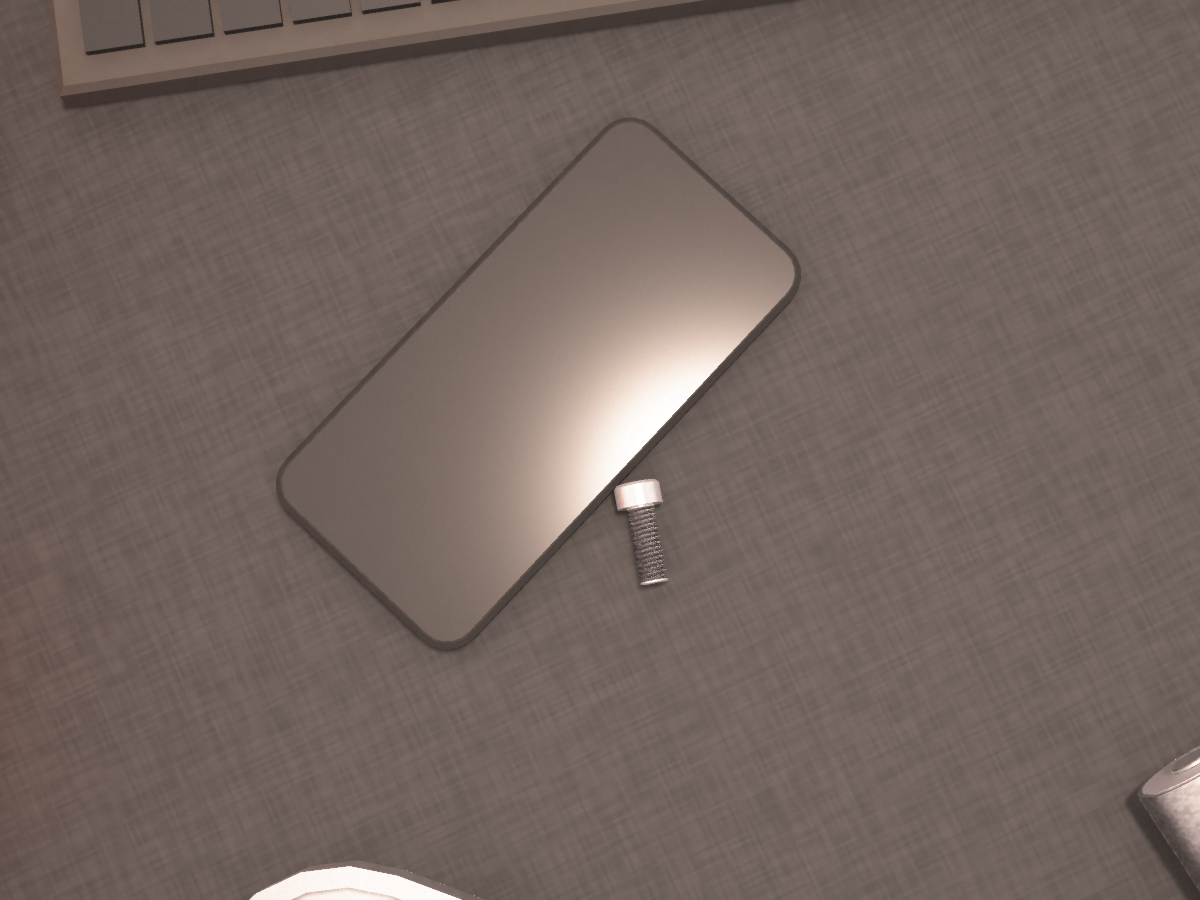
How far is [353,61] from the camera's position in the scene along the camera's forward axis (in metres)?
0.506

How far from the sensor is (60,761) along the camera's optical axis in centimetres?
48.9

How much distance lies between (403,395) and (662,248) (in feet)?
0.266

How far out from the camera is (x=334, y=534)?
1.599 ft

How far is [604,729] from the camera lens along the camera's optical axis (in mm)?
489

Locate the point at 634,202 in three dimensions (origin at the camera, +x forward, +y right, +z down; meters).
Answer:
(0.498, 0.009, -0.068)

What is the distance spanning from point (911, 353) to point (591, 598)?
0.363 ft

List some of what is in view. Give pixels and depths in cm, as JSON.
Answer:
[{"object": "bolt", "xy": [643, 525], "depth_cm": 48.6}]

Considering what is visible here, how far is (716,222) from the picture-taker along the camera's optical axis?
497mm

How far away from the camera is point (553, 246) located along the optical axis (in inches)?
19.55

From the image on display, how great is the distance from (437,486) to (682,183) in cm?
10.6

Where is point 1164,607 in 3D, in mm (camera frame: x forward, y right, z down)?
(493, 153, 43)

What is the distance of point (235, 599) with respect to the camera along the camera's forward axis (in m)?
0.494

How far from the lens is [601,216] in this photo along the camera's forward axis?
49.8 cm

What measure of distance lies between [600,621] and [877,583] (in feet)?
0.249
